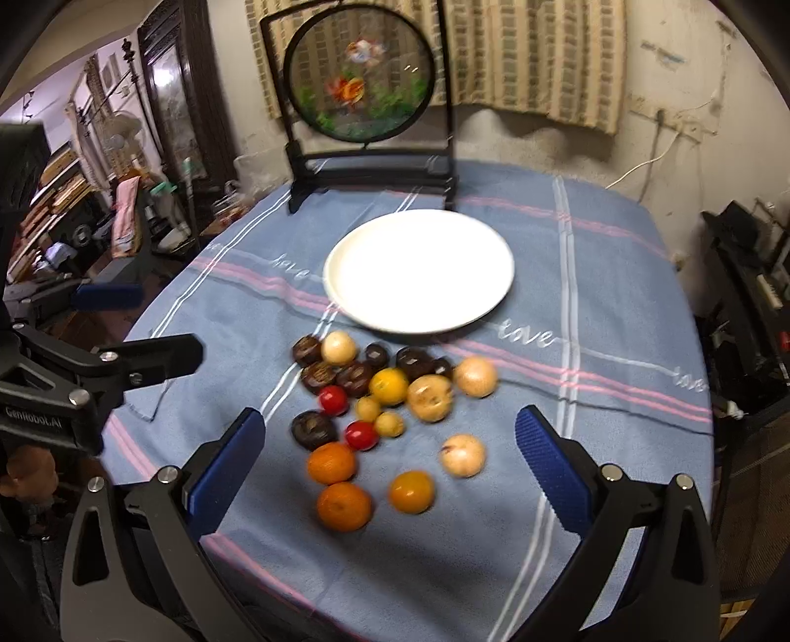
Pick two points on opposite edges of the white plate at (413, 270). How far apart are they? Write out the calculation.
True size ≈ 25.8 cm
Edge pixels: (323, 271), (514, 271)
Size in pixels = 514 - 323 = 191 px
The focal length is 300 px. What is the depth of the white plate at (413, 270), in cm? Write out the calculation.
Distance = focal length · true size / size in pixels = 300 · 25.8 / 191 = 40.5 cm
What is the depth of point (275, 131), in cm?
126.7
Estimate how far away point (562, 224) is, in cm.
45.5
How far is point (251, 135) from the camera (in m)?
1.32
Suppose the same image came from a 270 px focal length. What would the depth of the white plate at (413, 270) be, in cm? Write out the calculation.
Distance = focal length · true size / size in pixels = 270 · 25.8 / 191 = 36.5 cm
